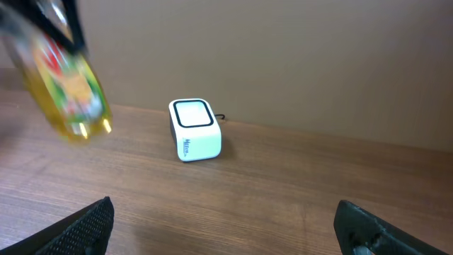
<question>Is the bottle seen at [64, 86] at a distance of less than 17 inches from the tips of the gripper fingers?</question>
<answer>yes</answer>
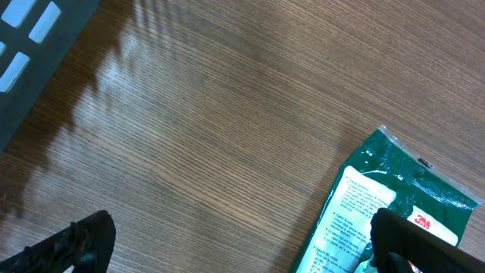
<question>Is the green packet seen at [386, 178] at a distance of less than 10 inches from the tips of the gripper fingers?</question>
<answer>yes</answer>
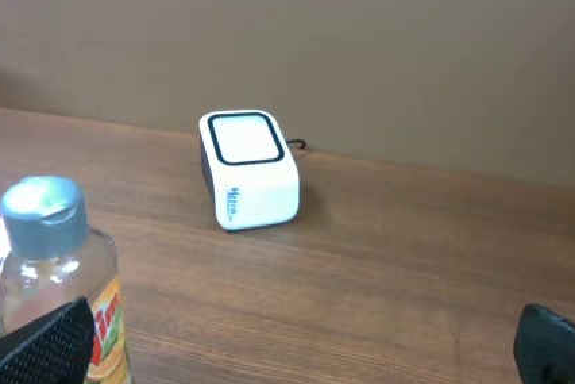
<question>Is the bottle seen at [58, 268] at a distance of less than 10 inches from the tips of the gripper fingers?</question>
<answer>yes</answer>
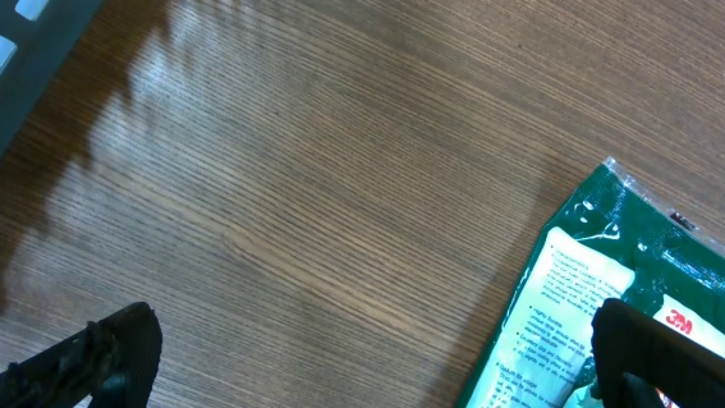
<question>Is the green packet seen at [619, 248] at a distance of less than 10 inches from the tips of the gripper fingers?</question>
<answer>yes</answer>
